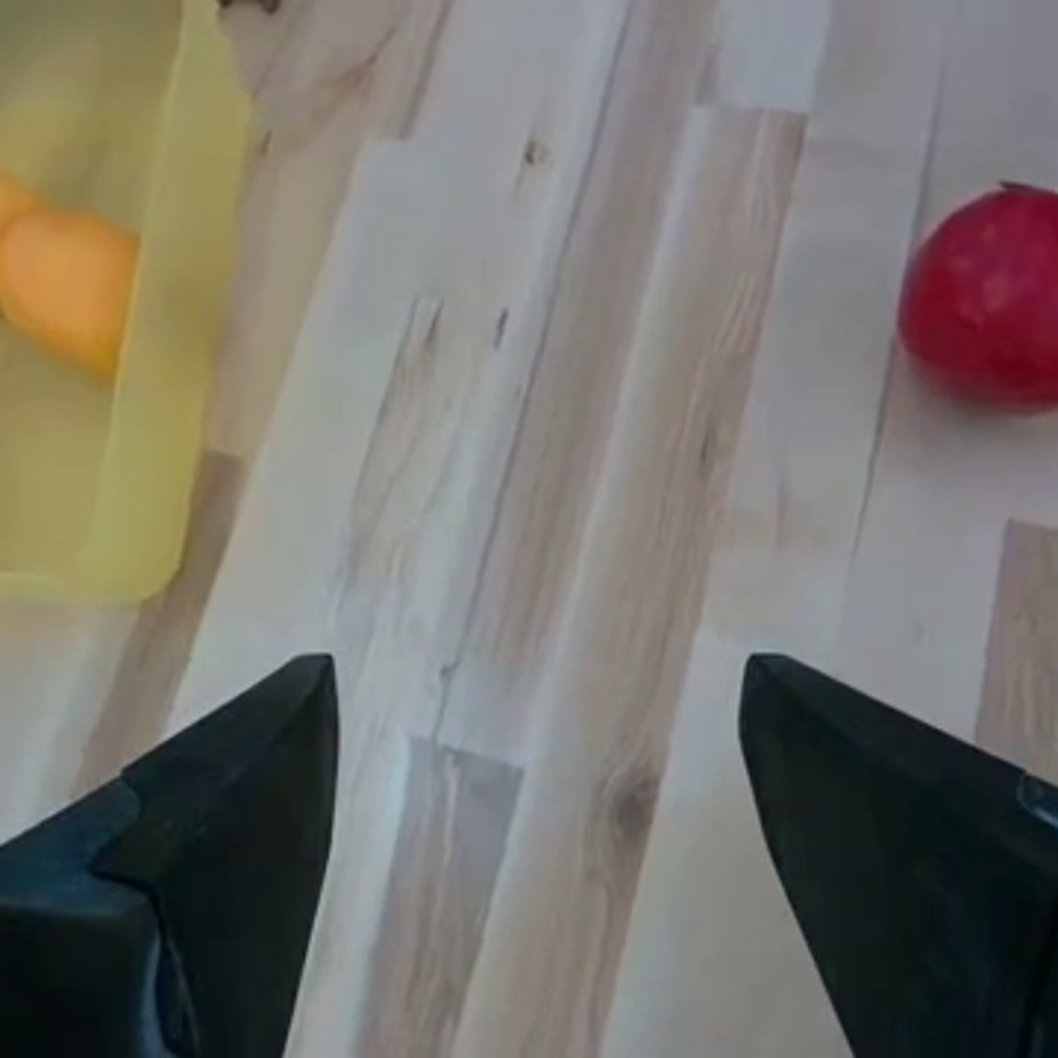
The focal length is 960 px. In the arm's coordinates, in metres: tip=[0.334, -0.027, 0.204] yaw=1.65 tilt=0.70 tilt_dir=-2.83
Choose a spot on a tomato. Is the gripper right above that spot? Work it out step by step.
Tomato: pixel (1027, 283)
Spot straight below the gripper: (614, 810)
Gap right in the image ≈ 0.123 m
Gap up in the image ≈ 0.134 m
Image right, in the arm's axes = (cos(yaw), sin(yaw)) = (cos(1.65), sin(1.65)) = (-0.079, 0.997)
Image up, in the arm's axes = (-sin(yaw), cos(yaw)) = (-0.997, -0.079)
Move = gap right × image right + gap up × image up = 0.123 × (-0.079, 0.997) + 0.134 × (-0.997, -0.079) = (-0.143, 0.112) m
Target = tip + move = (0.334, -0.027) + (-0.143, 0.112) = (0.191, 0.085) m
Length of the move = √((-0.143)² + 0.112²) = 0.182 m
Lined up (within 0.02 m)? 0.182 ≥ 0.02, so no
